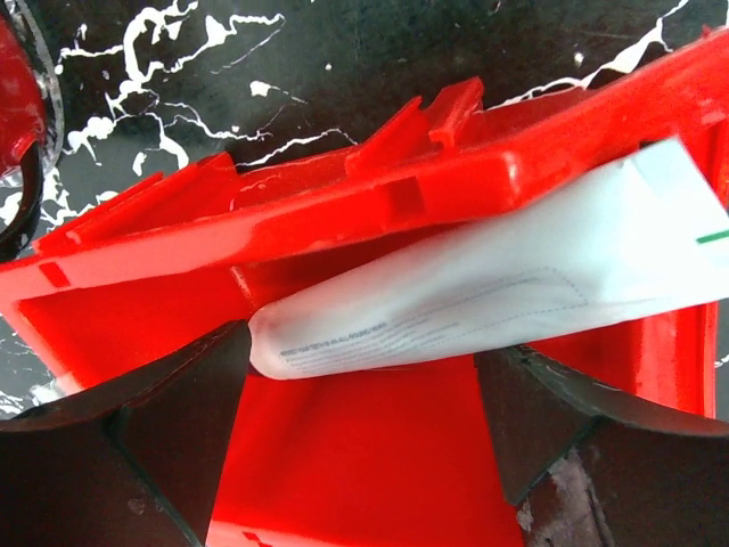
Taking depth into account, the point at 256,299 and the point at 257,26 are 10.8 cm apart.
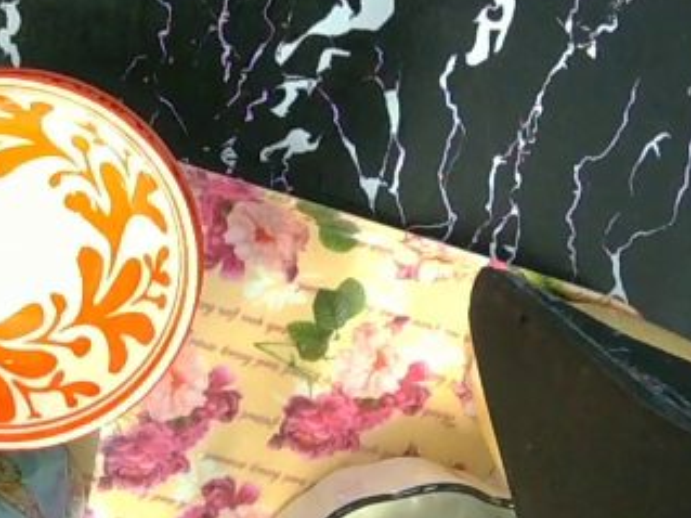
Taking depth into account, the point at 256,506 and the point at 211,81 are 17.3 cm apart.
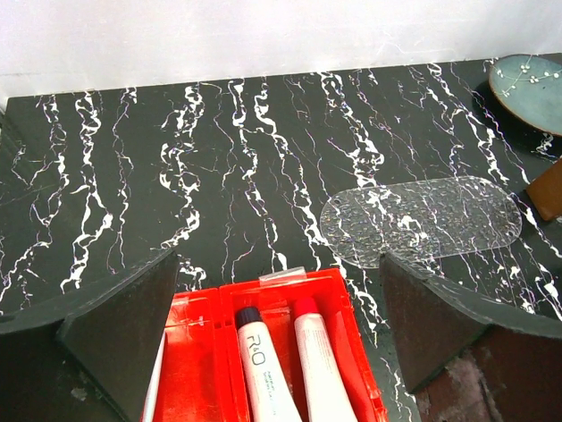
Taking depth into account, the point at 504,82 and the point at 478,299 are 70.1 cm apart.
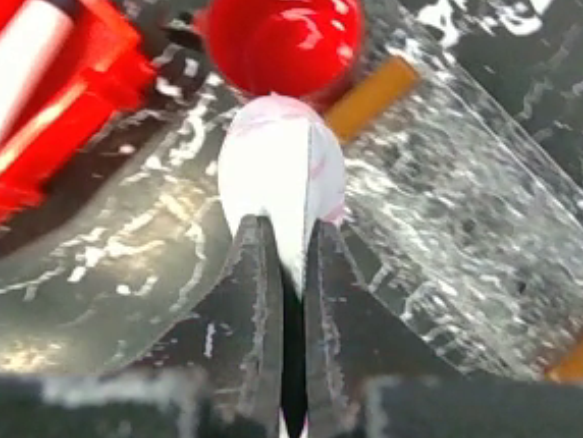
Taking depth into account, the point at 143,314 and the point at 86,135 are 12.1 cm apart.
